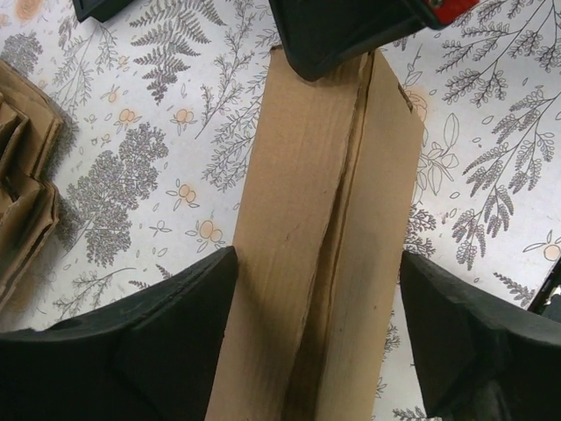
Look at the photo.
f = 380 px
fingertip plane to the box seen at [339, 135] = 2.9 cm
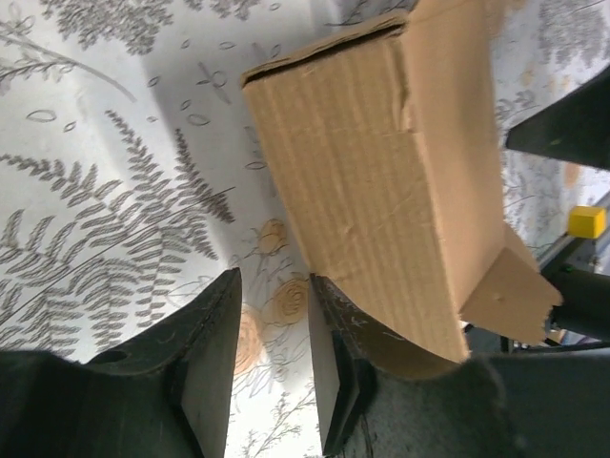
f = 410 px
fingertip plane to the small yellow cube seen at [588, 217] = 20.2 cm
